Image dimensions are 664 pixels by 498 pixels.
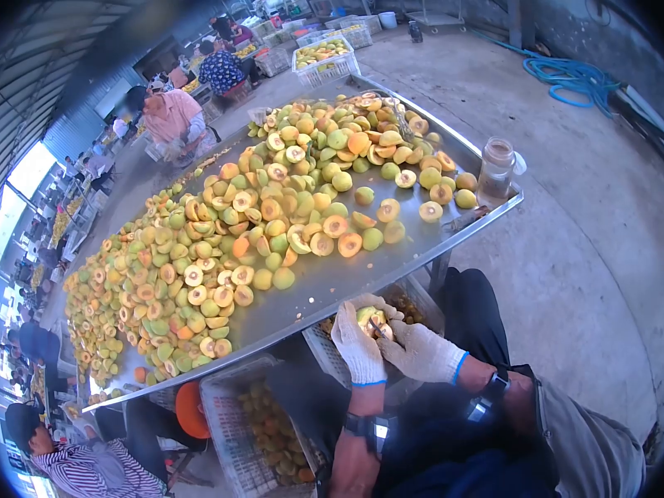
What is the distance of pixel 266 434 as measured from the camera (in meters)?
0.820

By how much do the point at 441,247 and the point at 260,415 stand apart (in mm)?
917

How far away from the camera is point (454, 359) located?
31.1 cm

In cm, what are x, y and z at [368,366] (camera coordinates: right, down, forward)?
(5.4, 17.2, 34.3)

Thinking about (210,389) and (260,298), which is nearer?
(260,298)

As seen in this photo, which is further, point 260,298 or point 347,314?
point 260,298

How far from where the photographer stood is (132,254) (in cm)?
66.6

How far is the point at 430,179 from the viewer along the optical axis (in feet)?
2.199

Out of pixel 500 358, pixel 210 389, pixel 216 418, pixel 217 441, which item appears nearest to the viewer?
pixel 500 358

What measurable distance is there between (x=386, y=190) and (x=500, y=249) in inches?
25.44

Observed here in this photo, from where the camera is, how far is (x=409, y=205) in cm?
69.5

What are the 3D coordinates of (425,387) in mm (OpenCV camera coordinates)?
(208, 303, 475)

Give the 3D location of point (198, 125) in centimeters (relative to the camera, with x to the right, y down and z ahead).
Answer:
(-83.2, -77.9, 131.4)

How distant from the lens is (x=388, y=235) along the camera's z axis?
0.639 meters

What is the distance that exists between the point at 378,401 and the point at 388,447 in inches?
3.18

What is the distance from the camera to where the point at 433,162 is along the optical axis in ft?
2.271

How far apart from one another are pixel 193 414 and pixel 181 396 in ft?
0.343

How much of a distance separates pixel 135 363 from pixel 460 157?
4.853 ft

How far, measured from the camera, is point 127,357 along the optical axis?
2.672ft

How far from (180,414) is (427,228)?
3.874ft

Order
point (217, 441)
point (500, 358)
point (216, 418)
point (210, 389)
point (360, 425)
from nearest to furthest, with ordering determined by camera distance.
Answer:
point (360, 425) < point (500, 358) < point (217, 441) < point (216, 418) < point (210, 389)

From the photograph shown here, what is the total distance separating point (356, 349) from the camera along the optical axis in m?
0.345

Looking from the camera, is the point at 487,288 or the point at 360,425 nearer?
the point at 360,425
